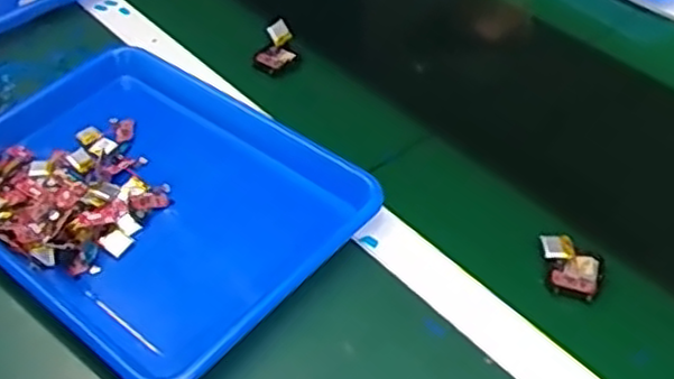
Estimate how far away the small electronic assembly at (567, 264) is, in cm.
56.7
